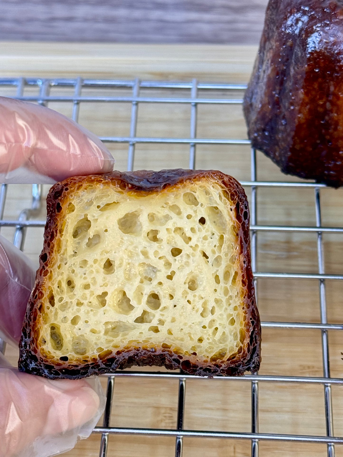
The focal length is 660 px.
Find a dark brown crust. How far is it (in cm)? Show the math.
Position in the image: (155, 352)
Edge pixels: (20, 343), (249, 235)
Apparent size = √((249 - 20)² + (343 - 235)²) = 253 px
Actual size ≈ 5.5 cm
Distance from the camera = focal length · actual size / apparent size = 660 · 5.5 / 253 = 14.3 cm
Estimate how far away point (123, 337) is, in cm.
14.3
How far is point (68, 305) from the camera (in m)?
0.143
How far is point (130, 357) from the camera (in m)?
0.143
